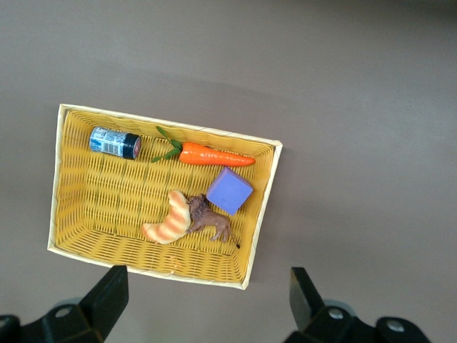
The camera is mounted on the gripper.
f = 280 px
[request] Would the yellow basket make it through a 20 centimetres-wide passage?
[reply] No
[request] What's the depth of the carrot seen at (196, 153) in this frame? (Unit: centimetres) A rough figure will do. Spell it out.
[reply] Fifty-two centimetres
